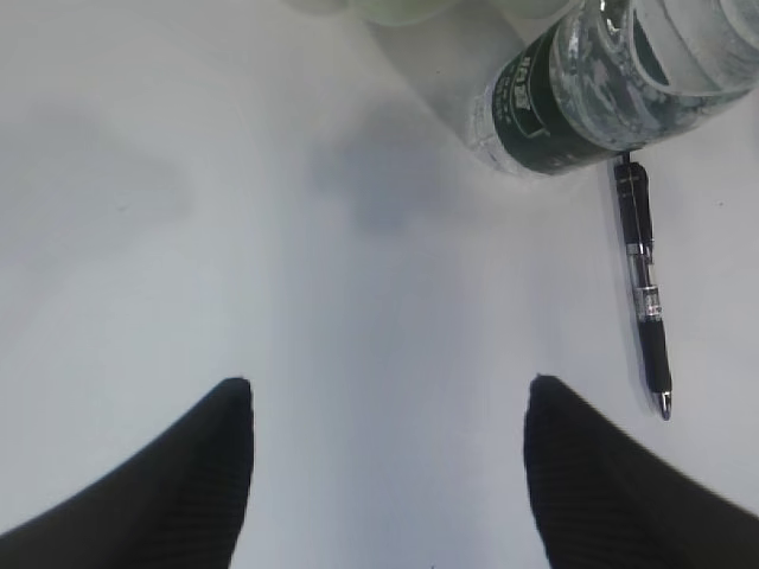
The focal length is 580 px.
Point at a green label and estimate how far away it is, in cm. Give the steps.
Location: (536, 133)
Edges: (517, 58), (568, 169)
Apparent size = sqrt((568 - 517)^2 + (169 - 58)^2) = 122 px
Physical size: about 5.2 cm
Depth = focal length * physical size / apparent size = 580 * 5.2 / 122 = 24.7 cm
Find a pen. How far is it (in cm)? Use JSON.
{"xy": [631, 177], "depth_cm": 30.7}
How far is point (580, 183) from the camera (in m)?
0.309
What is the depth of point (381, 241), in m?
0.284
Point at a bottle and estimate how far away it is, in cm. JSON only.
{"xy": [629, 74], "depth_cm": 18.5}
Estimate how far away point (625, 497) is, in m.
0.077
